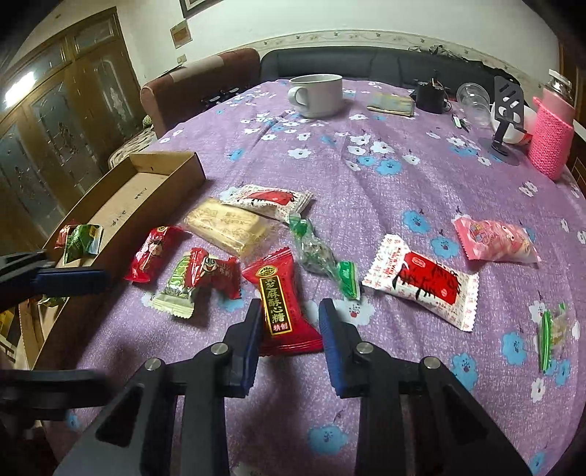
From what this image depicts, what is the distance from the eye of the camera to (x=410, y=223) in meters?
0.157

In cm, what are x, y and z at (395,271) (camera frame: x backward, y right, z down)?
(-11.7, 5.8, 1.4)

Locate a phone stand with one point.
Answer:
[507, 109]

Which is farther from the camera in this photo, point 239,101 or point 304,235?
point 239,101

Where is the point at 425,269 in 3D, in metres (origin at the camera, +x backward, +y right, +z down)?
(-0.112, 0.076, 0.013)

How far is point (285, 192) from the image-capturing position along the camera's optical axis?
0.610ft

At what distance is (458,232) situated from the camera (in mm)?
137

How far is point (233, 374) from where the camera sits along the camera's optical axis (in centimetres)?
6.6

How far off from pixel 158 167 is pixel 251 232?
21.9cm

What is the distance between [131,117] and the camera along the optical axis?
2.158 meters

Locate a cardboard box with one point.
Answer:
[146, 190]

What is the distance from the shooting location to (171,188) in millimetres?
199

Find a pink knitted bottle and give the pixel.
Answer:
[551, 135]

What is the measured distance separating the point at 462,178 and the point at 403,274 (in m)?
0.166

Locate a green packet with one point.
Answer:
(82,241)

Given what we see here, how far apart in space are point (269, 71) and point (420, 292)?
5.608ft

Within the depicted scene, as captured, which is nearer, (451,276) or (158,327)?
(451,276)

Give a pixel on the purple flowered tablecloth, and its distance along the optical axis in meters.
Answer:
[366, 182], 0.193 meters

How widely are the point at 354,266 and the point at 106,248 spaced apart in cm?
19.8

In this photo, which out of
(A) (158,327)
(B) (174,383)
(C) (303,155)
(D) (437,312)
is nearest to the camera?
(B) (174,383)

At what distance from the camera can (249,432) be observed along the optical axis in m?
0.088

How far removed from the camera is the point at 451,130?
0.846 ft

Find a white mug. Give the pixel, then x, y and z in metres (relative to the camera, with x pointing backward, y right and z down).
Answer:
(316,93), at (-0.274, 0.036, -0.224)
